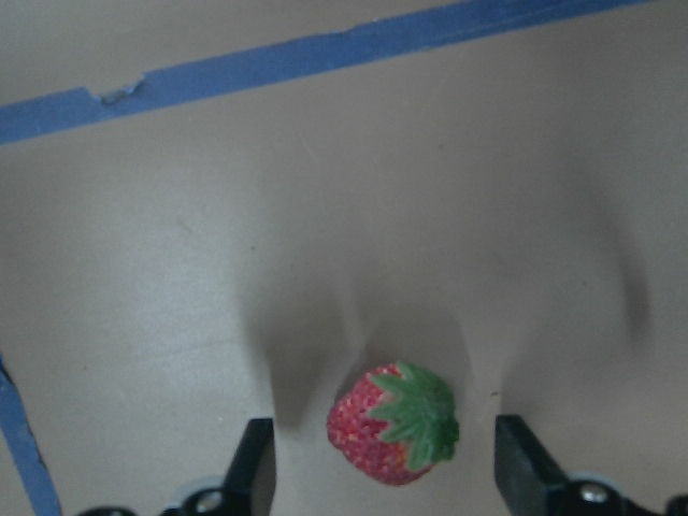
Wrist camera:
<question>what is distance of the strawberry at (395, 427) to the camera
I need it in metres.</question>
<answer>Around 0.128 metres.</answer>
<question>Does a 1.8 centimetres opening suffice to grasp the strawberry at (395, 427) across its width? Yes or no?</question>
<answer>No.</answer>
